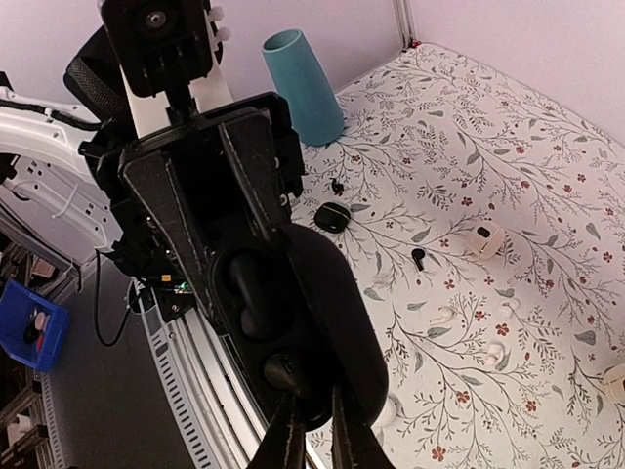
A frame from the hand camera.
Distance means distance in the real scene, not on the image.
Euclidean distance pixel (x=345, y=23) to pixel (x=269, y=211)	720 mm.
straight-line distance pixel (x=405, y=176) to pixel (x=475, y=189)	115 mm.
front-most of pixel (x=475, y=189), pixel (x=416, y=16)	Pixel (x=475, y=189).
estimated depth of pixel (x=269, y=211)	117 mm.
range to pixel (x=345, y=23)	656 mm.
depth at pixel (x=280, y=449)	62 mm.
